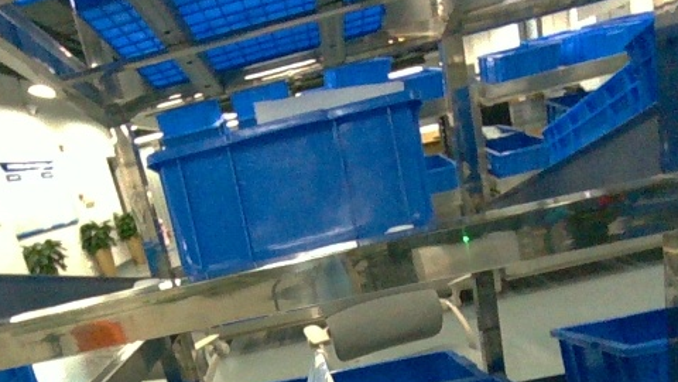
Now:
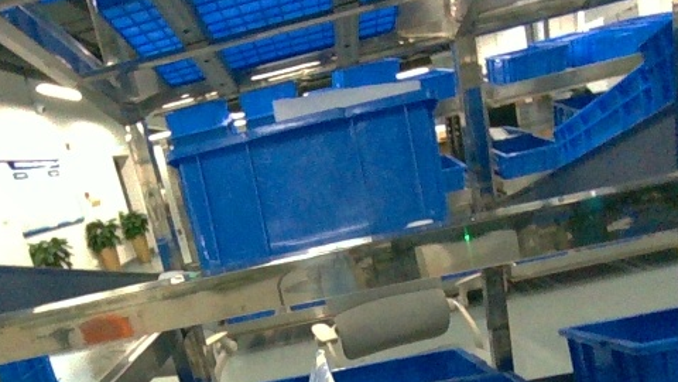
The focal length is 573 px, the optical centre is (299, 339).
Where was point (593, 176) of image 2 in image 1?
[581, 177]
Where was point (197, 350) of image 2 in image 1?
[186, 354]
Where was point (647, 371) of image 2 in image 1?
[637, 372]
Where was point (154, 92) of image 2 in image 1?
[139, 94]
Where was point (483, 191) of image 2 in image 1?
[473, 192]
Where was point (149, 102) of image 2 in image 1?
[133, 104]
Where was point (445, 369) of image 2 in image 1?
[437, 372]
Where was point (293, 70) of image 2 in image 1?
[282, 70]
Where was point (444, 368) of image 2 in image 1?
[435, 371]
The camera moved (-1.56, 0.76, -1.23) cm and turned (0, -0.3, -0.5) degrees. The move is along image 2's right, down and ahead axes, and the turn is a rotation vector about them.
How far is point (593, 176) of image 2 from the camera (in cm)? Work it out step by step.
Same point in image 1: (581, 177)
Lens distortion: small
Corrected for the turn = (581, 177) rotated by (0, 0.3, 0.5) degrees = (586, 179)
Parallax in x = 586 − 593 = -7 px, too small to triangulate
Estimated depth ≈ 62.1 cm
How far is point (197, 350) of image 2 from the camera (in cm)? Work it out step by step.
Same point in image 1: (186, 354)
Lens distortion: small
Corrected for the turn = (186, 354) rotated by (0, 0.3, 0.5) degrees = (189, 353)
Parallax in x = 189 − 197 = -8 px, too small to triangulate
Estimated depth ≈ 125.0 cm
